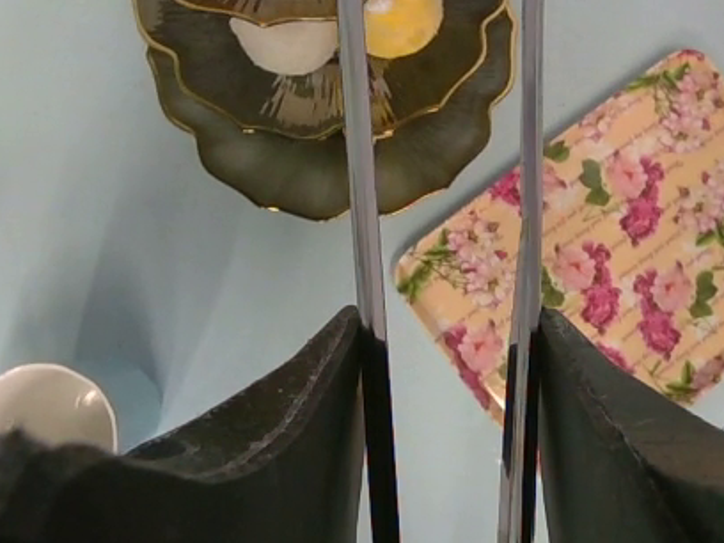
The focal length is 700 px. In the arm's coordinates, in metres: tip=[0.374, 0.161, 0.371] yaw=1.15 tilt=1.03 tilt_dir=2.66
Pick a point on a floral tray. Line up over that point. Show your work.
Floral tray: at (687, 242)
Going straight down, the gripper lands at: (408, 334)
Gap right in the image ≈ 0.209 m
Gap up in the image ≈ 0.068 m
Image right, in the arm's axes = (cos(yaw), sin(yaw)) = (cos(1.15), sin(1.15)) = (0.408, 0.913)
Image up, in the arm's axes = (-sin(yaw), cos(yaw)) = (-0.913, 0.408)
Move = gap right * image right + gap up * image up = 0.209 * (0.408, 0.913) + 0.068 * (-0.913, 0.408) = (0.023, 0.219) m
Goal = tip + move = (0.374, 0.161) + (0.023, 0.219) = (0.397, 0.380) m
Distance to move = sqrt(0.023^2 + 0.219^2) = 0.220 m
Lined up before the move (within 0.02 m)? 0.220 >= 0.02, so no
